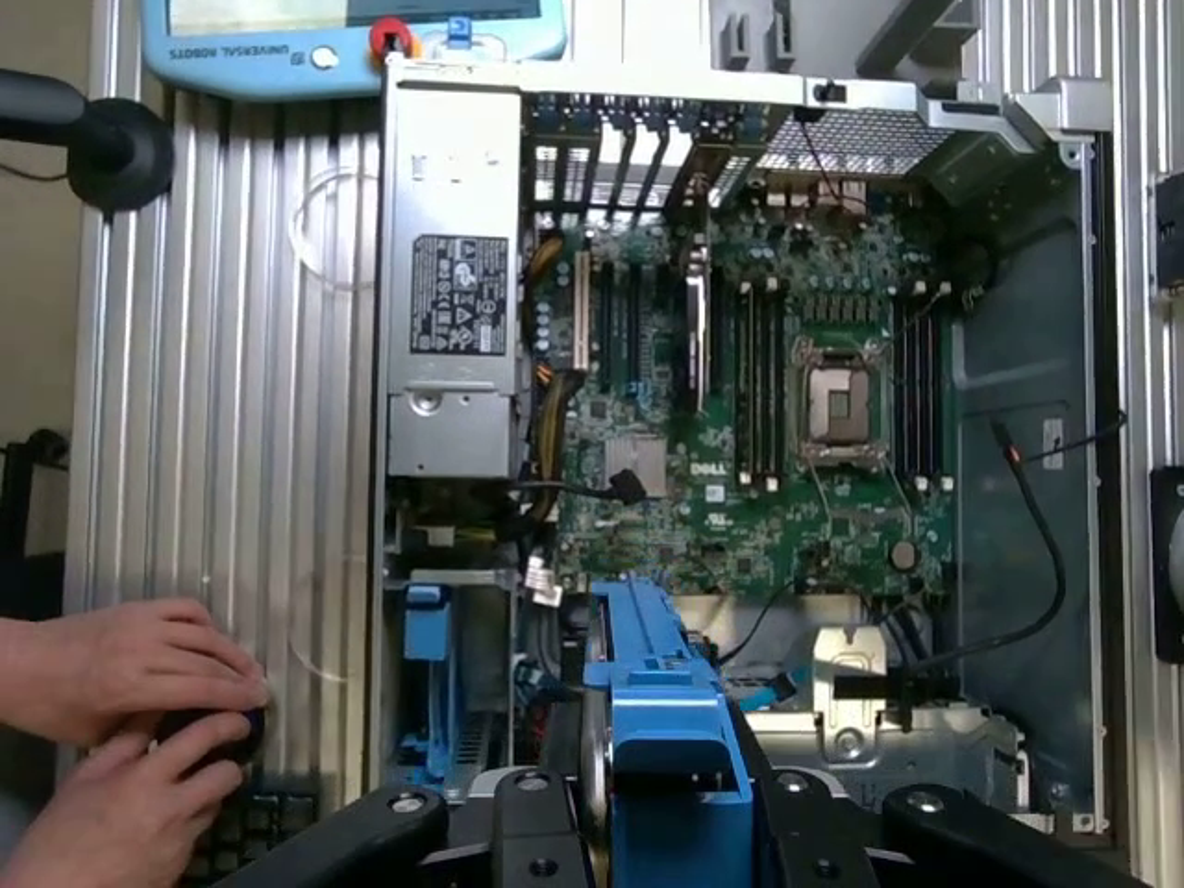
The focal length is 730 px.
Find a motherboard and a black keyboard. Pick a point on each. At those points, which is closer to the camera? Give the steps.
Motherboard: pixel (763, 350), depth ≈ 54.7 cm
Black keyboard: pixel (261, 814), depth ≈ 49.6 cm
Comparison: 49.6 < 54.7
Closer to the camera: black keyboard
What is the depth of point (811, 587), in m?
0.545
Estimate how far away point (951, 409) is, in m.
0.557
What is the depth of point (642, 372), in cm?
54.3
